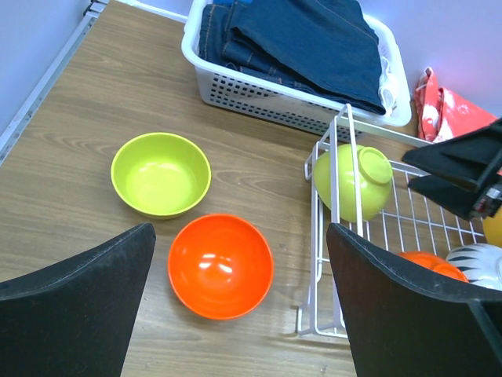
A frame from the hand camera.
**Question:** If the camera rolled a half turn around its lens axis, which side of the image would the lime green bowl at (159, 172) be on, right or left?
1) left 2) right
**Answer:** 2

**Question:** To slide the dish rack at (412, 224) away from the centre of the photo, which side of it should I push, left or right?
1) left 2) right
**Answer:** 1

**Question:** From the viewpoint of someone looking back toward the camera, is the dish rack at (412, 224) on their left or right?
1) right 2) left
**Answer:** 2

